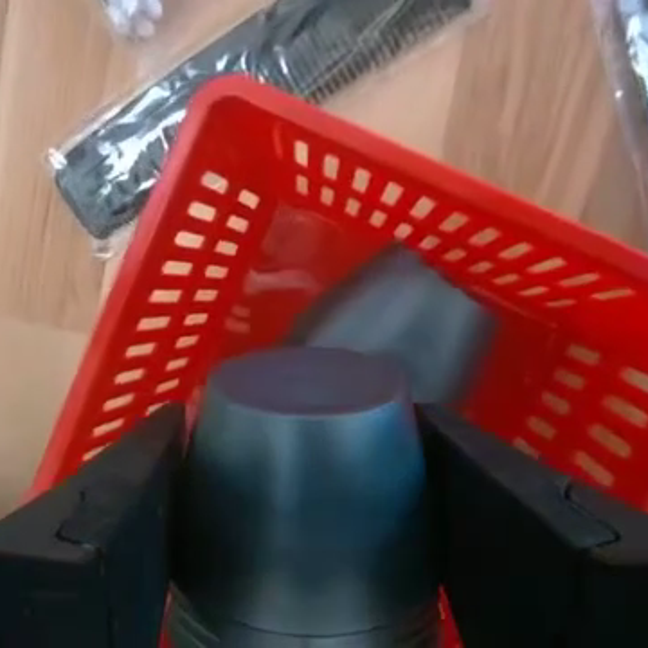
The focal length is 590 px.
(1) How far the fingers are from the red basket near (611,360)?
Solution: 3.0in
